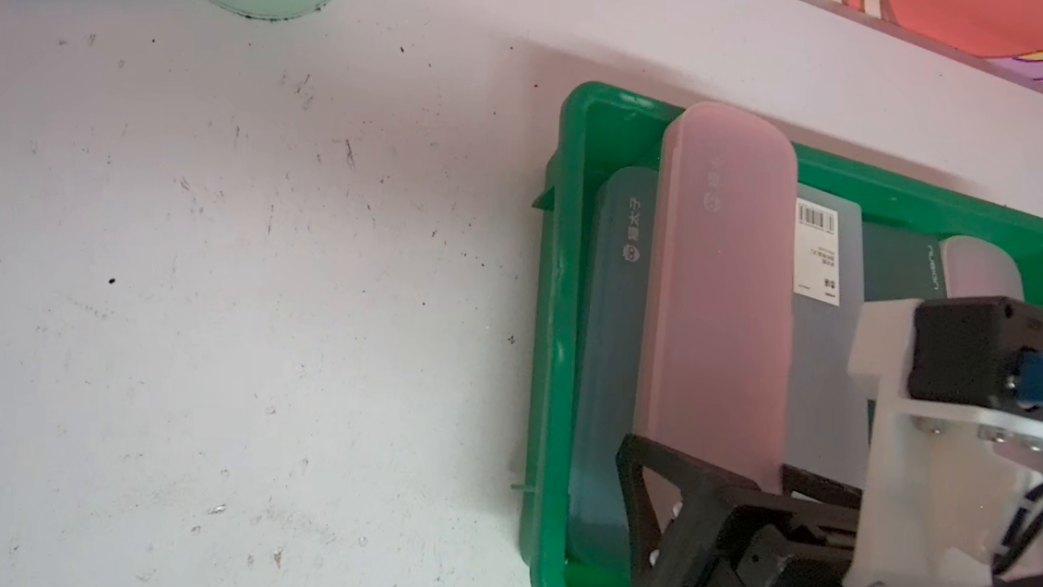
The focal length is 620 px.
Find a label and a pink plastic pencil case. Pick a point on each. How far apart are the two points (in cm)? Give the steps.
Label: at (820, 221), depth ≈ 36.1 cm
Pink plastic pencil case: at (714, 364), depth ≈ 28.9 cm
Offset across the image ≈ 11.5 cm
Depth offset = 36.1 - 28.9 = 7.2 cm
Total distance = sqrt(offset across the image^2 + depth offset^2) = sqrt(11.5^2 + 7.2^2) = 13.6 cm
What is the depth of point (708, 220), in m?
0.304
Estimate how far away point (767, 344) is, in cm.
30.0
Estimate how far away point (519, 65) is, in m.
0.390
